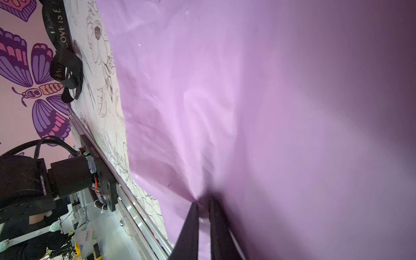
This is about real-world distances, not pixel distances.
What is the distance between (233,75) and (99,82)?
0.741 ft

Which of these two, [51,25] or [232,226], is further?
[51,25]

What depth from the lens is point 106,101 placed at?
207mm

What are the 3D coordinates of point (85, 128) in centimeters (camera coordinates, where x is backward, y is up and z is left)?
(-35.0, -0.4, 28.6)

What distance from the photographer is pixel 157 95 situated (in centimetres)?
9.6

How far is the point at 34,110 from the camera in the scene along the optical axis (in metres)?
0.434

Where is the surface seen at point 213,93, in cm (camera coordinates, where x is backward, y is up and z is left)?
(-6.9, 1.4, -0.5)

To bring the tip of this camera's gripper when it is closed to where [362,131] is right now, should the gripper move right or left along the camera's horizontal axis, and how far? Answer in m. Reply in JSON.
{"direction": "right", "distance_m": 0.054}

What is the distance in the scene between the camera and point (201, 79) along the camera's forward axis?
0.071 meters

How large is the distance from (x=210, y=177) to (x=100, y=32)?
20.6 cm

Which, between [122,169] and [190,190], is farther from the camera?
[122,169]

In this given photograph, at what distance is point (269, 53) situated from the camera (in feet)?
0.179

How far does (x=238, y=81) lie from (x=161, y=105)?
5.5 cm

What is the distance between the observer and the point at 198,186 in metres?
0.098

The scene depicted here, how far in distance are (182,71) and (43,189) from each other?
0.303 meters

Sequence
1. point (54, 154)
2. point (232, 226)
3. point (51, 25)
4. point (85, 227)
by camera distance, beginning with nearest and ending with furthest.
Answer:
point (232, 226) < point (51, 25) < point (54, 154) < point (85, 227)

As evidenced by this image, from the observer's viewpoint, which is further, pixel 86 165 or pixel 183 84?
pixel 86 165

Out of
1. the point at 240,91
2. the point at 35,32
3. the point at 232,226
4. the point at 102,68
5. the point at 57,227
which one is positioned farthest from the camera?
the point at 57,227

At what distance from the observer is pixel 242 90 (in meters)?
0.061

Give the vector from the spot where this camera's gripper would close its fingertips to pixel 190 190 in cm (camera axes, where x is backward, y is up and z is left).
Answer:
(-1.0, 0.8, 0.9)

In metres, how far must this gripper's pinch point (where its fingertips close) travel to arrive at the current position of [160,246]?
0.123

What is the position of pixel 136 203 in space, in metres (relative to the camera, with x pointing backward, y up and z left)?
(-0.197, -0.097, 0.092)

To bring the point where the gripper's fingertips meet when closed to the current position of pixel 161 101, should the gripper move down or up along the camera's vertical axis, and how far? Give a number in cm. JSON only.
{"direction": "up", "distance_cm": 6.5}

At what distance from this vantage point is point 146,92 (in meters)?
0.103

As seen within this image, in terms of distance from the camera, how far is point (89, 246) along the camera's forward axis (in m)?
0.548

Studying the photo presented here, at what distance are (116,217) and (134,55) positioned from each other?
0.291 m

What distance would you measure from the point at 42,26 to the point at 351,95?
0.649 m
